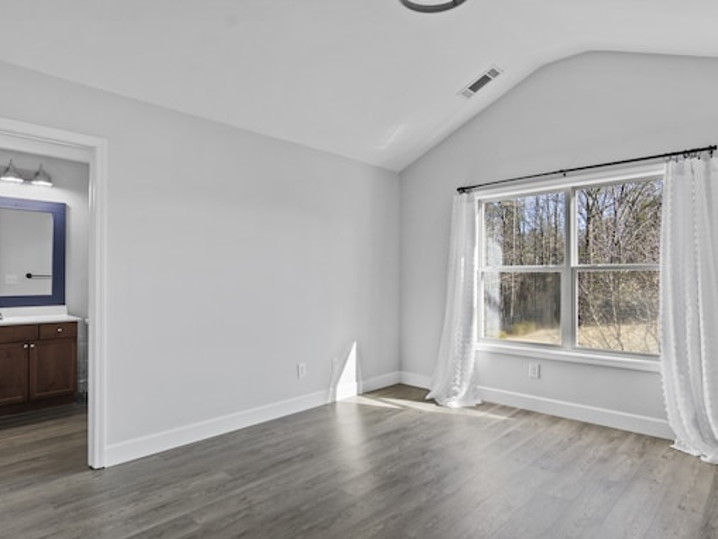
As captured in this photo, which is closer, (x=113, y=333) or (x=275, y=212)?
(x=113, y=333)

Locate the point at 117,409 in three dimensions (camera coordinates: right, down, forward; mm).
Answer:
(-1633, 950, 3056)

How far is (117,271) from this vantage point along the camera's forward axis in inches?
120

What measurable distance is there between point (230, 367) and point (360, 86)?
252cm

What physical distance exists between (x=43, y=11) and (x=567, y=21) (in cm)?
336

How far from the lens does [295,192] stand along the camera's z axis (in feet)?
13.9

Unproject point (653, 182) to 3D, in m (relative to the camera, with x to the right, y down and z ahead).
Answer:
(2.39, -0.70, 3.78)

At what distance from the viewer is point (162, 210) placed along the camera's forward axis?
3288 millimetres

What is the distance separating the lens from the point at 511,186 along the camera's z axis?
14.6ft

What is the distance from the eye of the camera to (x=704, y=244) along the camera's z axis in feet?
10.8

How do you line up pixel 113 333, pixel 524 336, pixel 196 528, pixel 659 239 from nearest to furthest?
pixel 196 528 → pixel 113 333 → pixel 659 239 → pixel 524 336

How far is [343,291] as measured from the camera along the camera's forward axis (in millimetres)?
4710

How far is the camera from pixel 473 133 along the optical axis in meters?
4.72

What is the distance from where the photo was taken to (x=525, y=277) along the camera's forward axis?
450 cm

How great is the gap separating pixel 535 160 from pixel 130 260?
355cm

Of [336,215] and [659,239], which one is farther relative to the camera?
[336,215]

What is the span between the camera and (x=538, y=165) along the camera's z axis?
4289 millimetres

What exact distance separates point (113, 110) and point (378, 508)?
3012 millimetres

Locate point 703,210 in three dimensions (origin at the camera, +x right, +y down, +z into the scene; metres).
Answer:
(2.46, -0.42, 3.33)

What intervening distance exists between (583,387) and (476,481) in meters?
1.71

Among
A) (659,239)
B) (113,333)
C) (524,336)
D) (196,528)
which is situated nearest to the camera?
(196,528)

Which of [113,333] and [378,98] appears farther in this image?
[378,98]

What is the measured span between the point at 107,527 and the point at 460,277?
3495 millimetres
